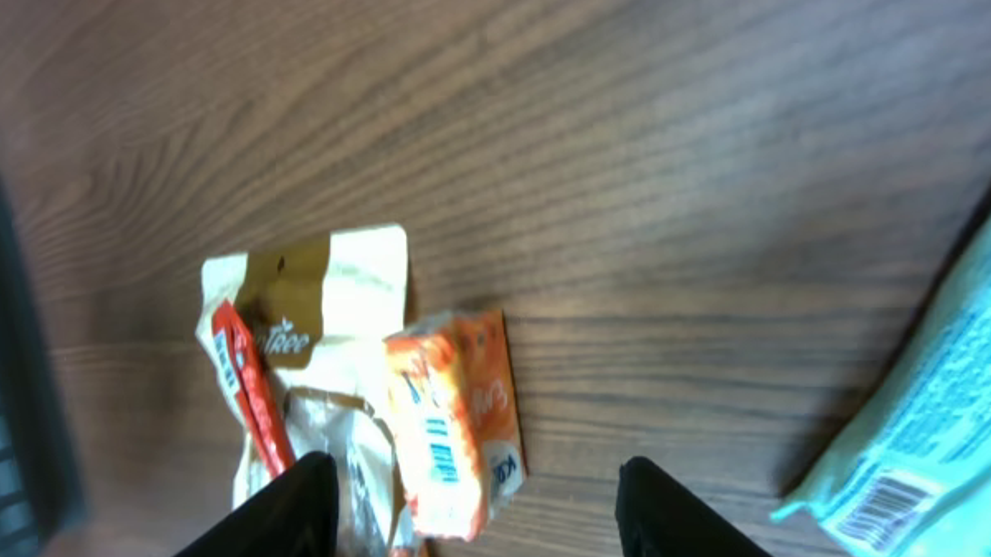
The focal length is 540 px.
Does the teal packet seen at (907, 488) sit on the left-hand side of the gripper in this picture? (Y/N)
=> N
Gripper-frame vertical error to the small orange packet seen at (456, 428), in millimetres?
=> It's 47 millimetres down.
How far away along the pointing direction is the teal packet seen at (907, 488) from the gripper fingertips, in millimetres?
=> 34 millimetres from the fingertips.
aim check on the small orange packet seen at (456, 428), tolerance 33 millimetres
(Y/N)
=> N
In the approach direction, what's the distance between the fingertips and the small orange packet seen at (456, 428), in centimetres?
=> That'd be 7.1 centimetres.
